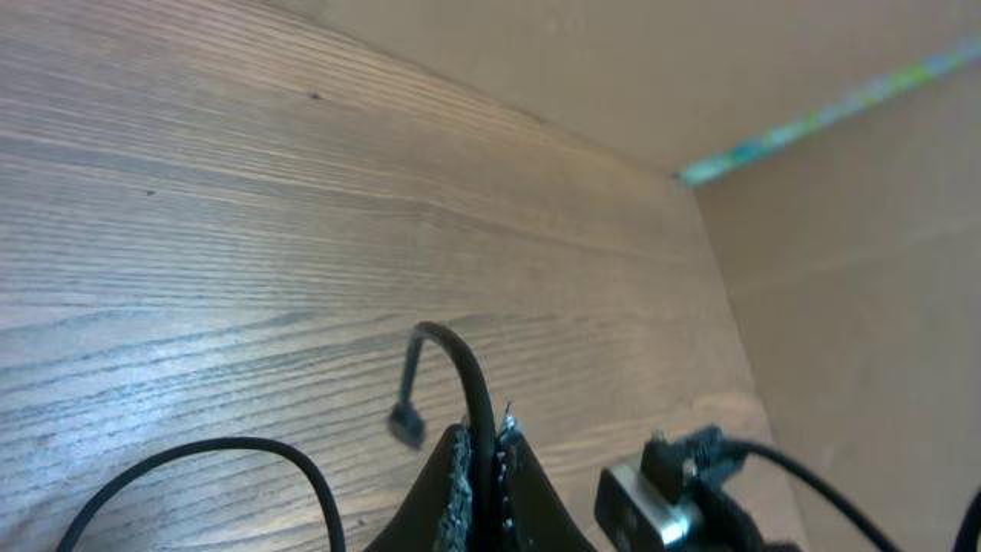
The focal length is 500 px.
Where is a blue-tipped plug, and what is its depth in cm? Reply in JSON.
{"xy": [406, 427], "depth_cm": 35.4}
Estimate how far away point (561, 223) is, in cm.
57.8
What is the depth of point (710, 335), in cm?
76.8
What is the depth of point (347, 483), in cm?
31.2
